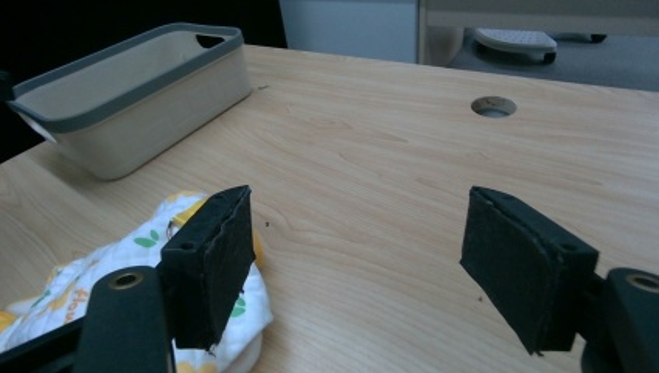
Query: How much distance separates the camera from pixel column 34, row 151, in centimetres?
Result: 48.1 cm
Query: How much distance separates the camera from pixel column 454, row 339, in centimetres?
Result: 21.0 cm
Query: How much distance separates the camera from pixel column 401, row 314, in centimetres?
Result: 22.7 cm
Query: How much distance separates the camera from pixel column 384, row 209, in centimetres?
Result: 30.0 cm
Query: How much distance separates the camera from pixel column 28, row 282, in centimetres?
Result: 29.7 cm
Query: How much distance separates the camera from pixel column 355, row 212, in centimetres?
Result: 30.3 cm
